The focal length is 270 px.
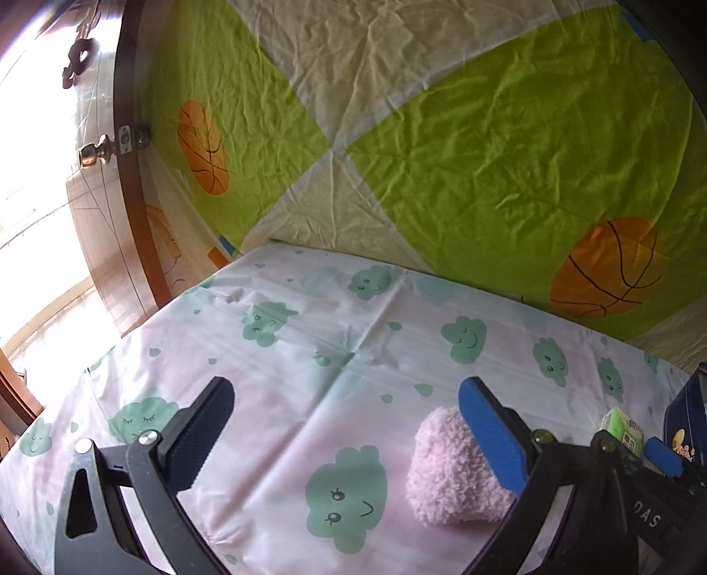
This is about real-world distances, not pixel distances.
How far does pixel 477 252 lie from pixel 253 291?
0.781ft

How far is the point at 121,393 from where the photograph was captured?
6.20 inches

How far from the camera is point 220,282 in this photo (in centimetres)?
29.4

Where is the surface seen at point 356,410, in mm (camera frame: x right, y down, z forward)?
(7, 72, 170)

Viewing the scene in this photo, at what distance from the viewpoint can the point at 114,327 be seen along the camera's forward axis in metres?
0.598

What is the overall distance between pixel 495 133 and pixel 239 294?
0.293 meters

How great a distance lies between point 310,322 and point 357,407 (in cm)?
9.8

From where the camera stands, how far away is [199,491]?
11.4 centimetres

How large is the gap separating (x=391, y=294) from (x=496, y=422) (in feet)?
0.700

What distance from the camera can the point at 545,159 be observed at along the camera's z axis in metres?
0.156

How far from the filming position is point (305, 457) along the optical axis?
0.142m

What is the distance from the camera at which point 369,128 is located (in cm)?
21.3

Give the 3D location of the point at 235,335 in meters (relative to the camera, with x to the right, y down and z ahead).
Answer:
(-0.098, 0.029, 0.227)

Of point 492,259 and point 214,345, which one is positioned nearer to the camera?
point 214,345

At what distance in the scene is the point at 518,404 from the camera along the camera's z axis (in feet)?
0.557

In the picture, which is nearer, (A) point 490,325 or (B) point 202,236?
(A) point 490,325

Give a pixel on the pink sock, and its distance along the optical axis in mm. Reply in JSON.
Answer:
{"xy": [451, 474], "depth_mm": 104}

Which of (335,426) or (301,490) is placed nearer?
(301,490)
